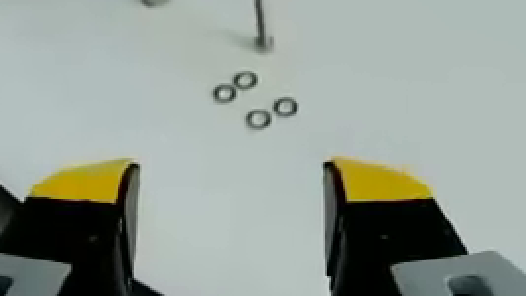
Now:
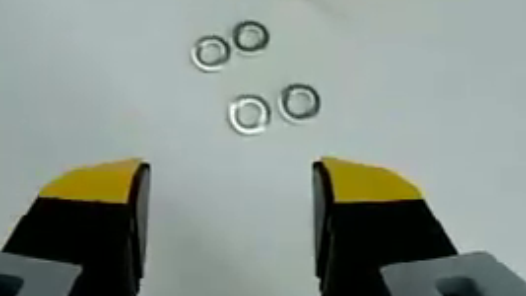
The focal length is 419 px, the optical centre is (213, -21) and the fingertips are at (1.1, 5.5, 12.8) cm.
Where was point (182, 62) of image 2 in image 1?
[207, 103]
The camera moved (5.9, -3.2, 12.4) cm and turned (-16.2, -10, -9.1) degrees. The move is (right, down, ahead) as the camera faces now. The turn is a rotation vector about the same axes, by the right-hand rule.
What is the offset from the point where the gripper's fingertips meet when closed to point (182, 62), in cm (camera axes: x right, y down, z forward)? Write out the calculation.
In image 1: (207, 103)
Lens distortion: small
Corrected for the turn = (207, 103) rotated by (16.2, 10, 9.1) degrees = (270, -15)
Disparity in x = 270 - 182 = 88 px
Pixels from centre = 270 - 213 = 57 px
Depth = (focal length * move right - pixels from centre * move ahead) / disparity = (419 * 5.9 - 57 * 12.4) / 88 = (2472.1 - 706.8) / 88 = 1765.3 / 88 = 20.1 cm
Right of the camera = (x - centre x) * depth / focal length = (182 - 213) * 20.1 / 419 = -1.5 cm
Down from the camera = (y - centre y) * depth / focal length = (62 - (-21)) * 20.1 / 419 = 4.0 cm
Offset = (right, down, depth) - fingertips = (-1.5, 4.0, 20.1) - (1.1, 5.5, 12.8) = (-2.6, -1.5, 7.3) cm
Between the fingers? no
